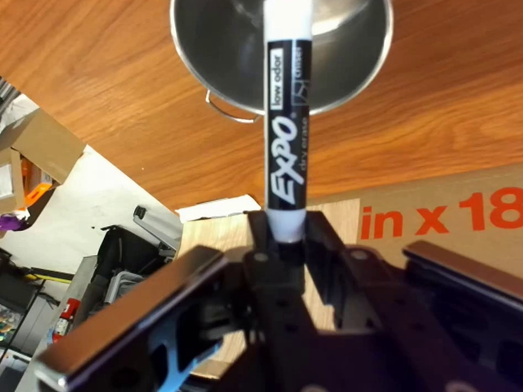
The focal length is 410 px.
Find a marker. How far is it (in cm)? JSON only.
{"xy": [295, 43], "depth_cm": 13.7}
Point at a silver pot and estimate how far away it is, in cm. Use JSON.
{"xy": [217, 18], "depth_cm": 23.2}
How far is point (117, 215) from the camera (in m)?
2.394
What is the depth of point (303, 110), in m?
0.144
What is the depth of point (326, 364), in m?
0.074
